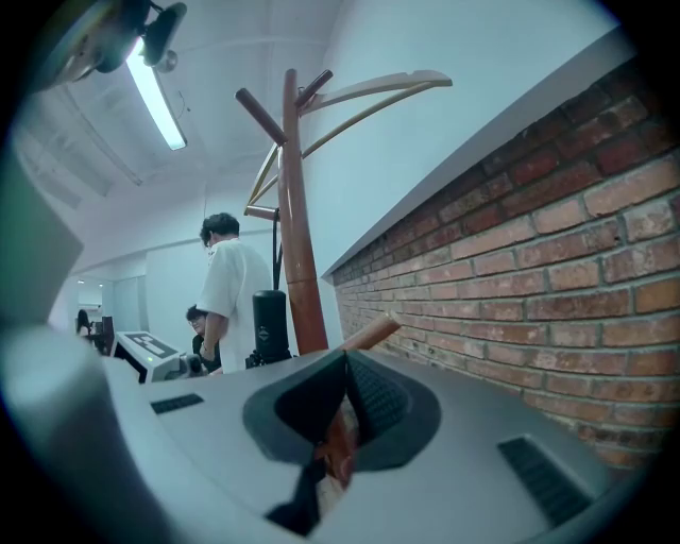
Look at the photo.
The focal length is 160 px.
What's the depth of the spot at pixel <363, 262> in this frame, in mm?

1028

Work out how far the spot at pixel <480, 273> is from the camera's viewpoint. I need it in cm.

34.6

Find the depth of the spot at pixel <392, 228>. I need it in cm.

69.3

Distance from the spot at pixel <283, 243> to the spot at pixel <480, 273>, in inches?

18.2

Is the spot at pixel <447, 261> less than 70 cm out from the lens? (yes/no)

yes

